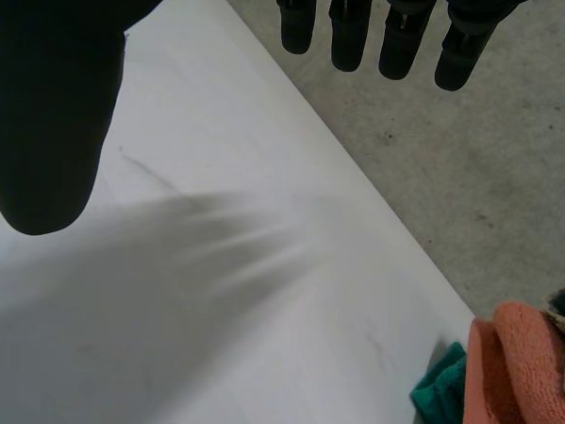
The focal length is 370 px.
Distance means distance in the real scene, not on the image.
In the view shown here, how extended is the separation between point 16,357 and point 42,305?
0.021 m

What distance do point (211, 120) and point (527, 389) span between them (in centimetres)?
31.5

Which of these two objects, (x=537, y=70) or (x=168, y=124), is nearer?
(x=168, y=124)

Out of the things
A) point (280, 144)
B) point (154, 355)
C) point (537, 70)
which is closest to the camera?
point (154, 355)

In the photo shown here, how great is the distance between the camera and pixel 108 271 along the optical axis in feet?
0.553

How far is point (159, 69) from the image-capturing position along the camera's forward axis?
0.330 metres

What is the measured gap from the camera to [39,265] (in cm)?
14.7

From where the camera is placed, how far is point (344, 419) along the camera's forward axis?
22.3 centimetres

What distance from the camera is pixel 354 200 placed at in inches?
20.38

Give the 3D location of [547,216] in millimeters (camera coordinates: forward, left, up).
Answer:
(564, -403, -7)

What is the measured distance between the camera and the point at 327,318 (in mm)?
277

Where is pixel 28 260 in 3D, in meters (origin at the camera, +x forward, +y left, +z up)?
(0.146, 0.101, -0.019)

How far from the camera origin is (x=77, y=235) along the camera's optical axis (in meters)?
0.169

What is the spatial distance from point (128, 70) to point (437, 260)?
22.14 inches

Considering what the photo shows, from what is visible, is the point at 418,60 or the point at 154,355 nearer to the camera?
the point at 154,355

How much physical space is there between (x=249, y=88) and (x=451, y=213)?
39.3 centimetres

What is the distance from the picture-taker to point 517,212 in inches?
22.92

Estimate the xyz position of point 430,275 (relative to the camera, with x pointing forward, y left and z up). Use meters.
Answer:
(0.575, -0.228, -0.097)

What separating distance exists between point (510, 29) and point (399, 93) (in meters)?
0.182

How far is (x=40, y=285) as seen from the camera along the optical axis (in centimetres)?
14.3

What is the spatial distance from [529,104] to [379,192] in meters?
0.264

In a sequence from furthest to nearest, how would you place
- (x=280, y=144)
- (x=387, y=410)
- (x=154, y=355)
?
(x=280, y=144)
(x=387, y=410)
(x=154, y=355)

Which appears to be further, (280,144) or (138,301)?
(280,144)
